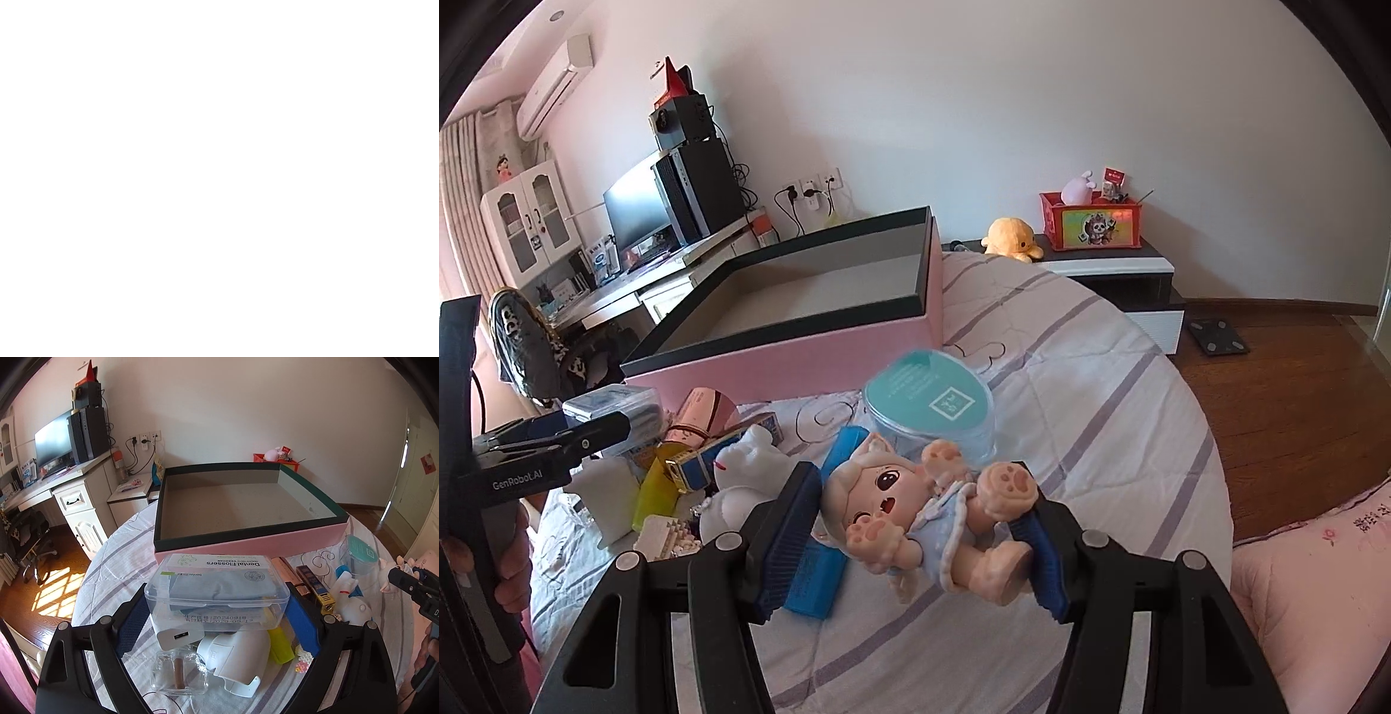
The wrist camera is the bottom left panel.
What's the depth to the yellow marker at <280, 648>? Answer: 11.7 cm.
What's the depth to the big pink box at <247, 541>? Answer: 18.0 cm.
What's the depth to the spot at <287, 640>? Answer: 12.3 cm.
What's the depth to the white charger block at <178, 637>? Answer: 11.6 cm.
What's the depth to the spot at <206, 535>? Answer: 17.0 cm.
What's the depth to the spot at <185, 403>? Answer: 92.7 cm.
